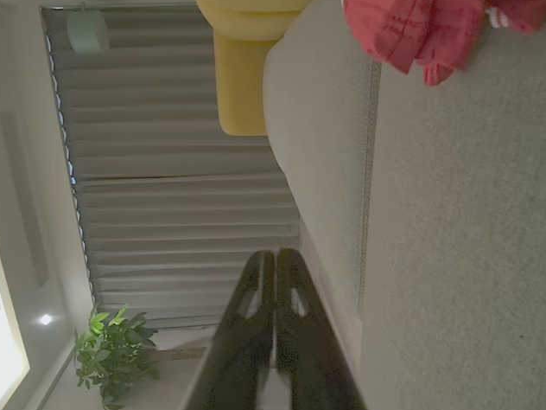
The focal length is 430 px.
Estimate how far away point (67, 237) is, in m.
3.856
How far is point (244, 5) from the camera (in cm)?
131.4
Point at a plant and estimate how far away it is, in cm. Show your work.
Position in the image: (115, 347)
Edges: (78, 385), (149, 328)
Apparent size = sqrt((149 - 78)^2 + (385 - 328)^2) = 91 px
Physical size ≈ 71.0 cm
Depth = focal length * physical size / apparent size = 430 * 71.0 / 91 = 335.5 cm
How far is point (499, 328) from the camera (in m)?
0.190
